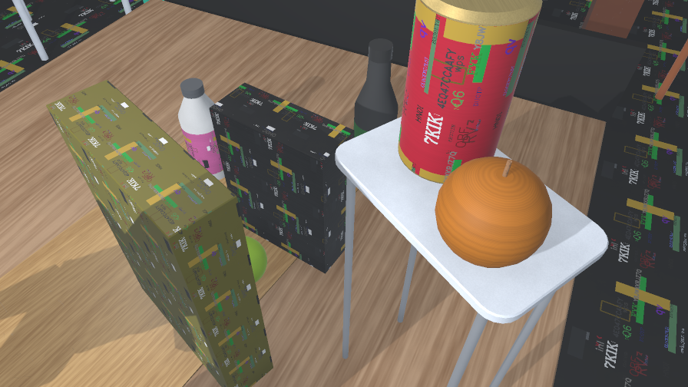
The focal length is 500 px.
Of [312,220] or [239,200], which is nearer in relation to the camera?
[312,220]

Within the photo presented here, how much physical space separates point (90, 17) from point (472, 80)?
252.6 cm

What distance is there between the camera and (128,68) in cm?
98.3

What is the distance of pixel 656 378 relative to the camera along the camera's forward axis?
46.99 inches

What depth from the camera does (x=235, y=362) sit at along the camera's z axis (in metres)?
0.498

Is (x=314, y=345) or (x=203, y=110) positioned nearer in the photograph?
(x=314, y=345)

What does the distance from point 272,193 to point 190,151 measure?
20.3cm

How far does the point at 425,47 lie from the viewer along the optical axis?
27.2cm

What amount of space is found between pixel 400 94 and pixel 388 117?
28.7 cm

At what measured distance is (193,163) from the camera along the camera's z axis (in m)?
0.380

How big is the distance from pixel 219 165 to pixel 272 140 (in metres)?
0.249

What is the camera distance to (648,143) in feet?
5.818

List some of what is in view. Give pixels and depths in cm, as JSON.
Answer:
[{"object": "box", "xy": [171, 229], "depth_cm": 33.6}, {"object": "bottle", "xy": [200, 127], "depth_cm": 69.4}]

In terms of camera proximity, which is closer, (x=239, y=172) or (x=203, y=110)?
(x=239, y=172)

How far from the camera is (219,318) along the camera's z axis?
17.00 inches

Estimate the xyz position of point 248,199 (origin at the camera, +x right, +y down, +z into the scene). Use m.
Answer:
(-0.125, 0.008, 0.651)

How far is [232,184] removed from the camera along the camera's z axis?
2.138 ft

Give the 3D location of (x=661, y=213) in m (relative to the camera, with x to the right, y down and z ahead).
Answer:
(0.987, 0.061, 1.550)
